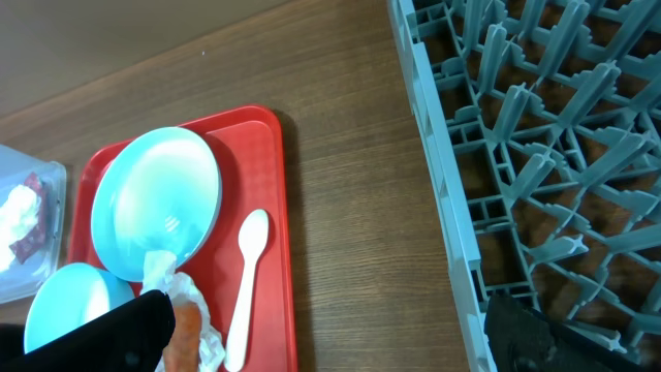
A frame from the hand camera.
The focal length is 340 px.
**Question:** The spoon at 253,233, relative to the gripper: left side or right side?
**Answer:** Left

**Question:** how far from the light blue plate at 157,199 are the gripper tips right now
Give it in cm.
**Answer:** 38 centimeters

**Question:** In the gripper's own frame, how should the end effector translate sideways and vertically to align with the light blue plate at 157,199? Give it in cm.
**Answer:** Left: 21 centimeters and down: 11 centimeters

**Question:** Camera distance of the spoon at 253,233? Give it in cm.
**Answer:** 35 centimeters

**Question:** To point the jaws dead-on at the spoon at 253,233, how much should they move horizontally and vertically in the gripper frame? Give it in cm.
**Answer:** Left: 8 centimeters and down: 12 centimeters

